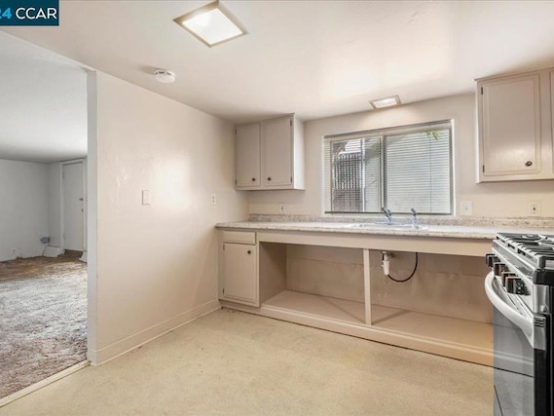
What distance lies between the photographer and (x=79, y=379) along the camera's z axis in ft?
5.72

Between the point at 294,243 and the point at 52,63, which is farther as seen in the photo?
the point at 294,243

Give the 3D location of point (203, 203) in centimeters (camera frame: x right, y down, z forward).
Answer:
(-77, -5, 293)

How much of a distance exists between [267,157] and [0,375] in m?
2.77

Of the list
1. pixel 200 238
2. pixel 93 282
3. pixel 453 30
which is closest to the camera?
pixel 453 30

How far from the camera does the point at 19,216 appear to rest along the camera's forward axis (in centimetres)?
589

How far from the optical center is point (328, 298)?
3052 millimetres

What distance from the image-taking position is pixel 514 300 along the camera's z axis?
2.85 ft

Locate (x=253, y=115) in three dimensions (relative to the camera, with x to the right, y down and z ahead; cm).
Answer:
(-26, -102, 309)

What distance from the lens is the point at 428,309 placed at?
264cm

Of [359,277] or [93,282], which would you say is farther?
[359,277]

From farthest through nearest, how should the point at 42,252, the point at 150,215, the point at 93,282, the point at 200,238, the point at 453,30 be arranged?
the point at 42,252
the point at 200,238
the point at 150,215
the point at 93,282
the point at 453,30

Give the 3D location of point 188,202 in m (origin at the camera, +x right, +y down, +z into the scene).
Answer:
(-0.88, -0.06, 2.73)

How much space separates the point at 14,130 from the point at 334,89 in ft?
13.6

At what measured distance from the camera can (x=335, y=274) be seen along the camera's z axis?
308 cm

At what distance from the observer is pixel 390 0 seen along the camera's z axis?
1.38 metres

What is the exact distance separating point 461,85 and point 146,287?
121 inches

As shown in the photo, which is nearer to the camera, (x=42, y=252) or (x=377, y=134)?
(x=377, y=134)

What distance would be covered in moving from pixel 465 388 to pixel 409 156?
1.95m

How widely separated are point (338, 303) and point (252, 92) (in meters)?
2.21

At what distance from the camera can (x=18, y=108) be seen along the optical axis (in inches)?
110

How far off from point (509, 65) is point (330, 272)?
7.46ft

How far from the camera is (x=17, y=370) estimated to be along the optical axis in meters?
1.80
